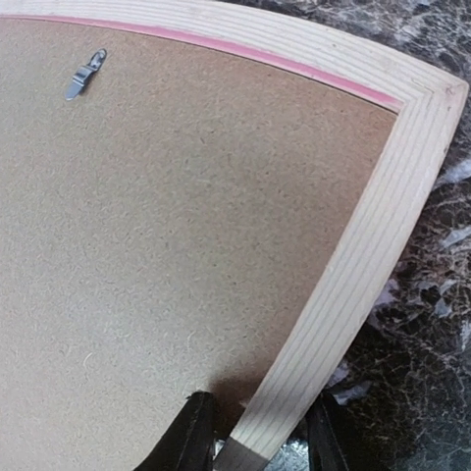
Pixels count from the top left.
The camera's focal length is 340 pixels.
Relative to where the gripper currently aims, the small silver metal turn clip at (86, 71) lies 7.3 centimetres to the left and 9.9 centimetres up.
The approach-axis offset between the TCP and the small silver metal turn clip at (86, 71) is 7.3 centimetres.
